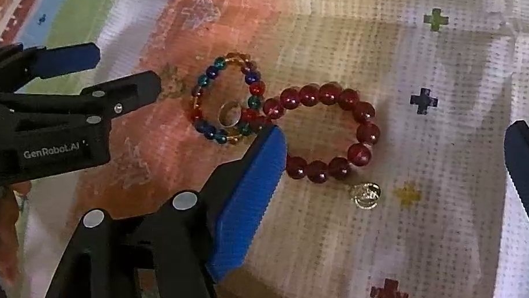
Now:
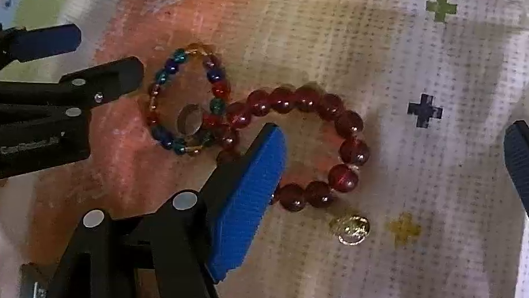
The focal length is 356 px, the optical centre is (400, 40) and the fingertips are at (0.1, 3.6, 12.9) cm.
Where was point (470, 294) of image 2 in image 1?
[463, 247]
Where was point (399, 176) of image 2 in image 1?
[403, 152]
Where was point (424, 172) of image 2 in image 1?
[423, 149]
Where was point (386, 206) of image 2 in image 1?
[394, 176]
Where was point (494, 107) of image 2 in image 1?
[479, 97]
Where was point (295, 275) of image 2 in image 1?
[319, 237]
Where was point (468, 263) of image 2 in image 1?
[460, 221]
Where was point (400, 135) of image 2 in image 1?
[404, 120]
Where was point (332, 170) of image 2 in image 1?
[350, 148]
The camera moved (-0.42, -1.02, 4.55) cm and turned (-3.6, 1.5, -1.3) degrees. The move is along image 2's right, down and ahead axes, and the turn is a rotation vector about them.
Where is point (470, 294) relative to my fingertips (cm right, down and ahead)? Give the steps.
In image 1: (463, 247)
Lens distortion: too large to triangulate
Estimated depth ≈ 12.2 cm
Right of the camera ≈ 3.0 cm
Down from the camera ≈ 10.9 cm
Offset = (right, down, depth) − fingertips = (3.0, 10.9, 12.2) − (0.1, 3.6, 12.9) = (2.9, 7.3, -0.7) cm
Between the fingers? no
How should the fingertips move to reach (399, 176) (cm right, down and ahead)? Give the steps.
In image 1: (403, 152)
Lens distortion: small
With the camera's turn undone = (403, 152) rotated by (3.6, -1.5, 1.3) degrees = (391, 128)
Parallax in y = 128 − 176 = -48 px
Pixels from centre = 128 − 40 = 88 px
Depth = (focal length × move down − pixels from centre × move ahead) / parallax = (356 × (-1.02) − 88 × 4.55) / (-48) = (-363.12 − 400.4) / (-48) = -763.52 / (-48) = 15.9 cm
Right of the camera ≈ -0.1 cm
Down from the camera ≈ 6.4 cm
Offset = (right, down, depth) − fingertips = (-0.1, 6.4, 15.9) − (0.1, 3.6, 12.9) = (-0.2, 2.8, 3.0) cm
Between the fingers? no
